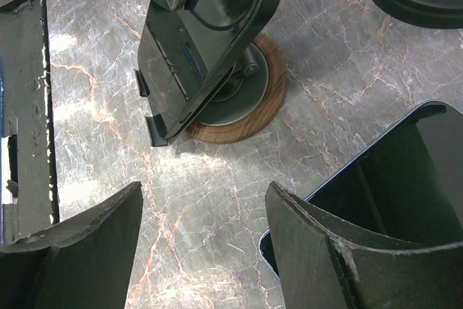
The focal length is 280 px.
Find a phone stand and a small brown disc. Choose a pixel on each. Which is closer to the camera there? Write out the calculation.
Phone stand: pixel (211, 74), depth ≈ 14.8 cm
Small brown disc: pixel (227, 134), depth ≈ 20.3 cm
Comparison: 14.8 < 20.3
Closer to the camera: phone stand
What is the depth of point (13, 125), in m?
0.282
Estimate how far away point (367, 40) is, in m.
0.194
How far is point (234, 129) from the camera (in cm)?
20.1
